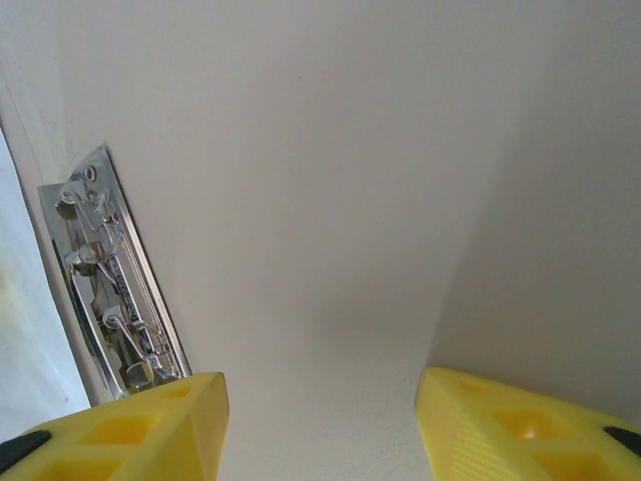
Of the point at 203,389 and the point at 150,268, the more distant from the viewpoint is the point at 150,268.
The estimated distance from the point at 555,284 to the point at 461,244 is 0.019 meters.
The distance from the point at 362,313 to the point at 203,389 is 0.040 meters.
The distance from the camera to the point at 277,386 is 0.114 meters.
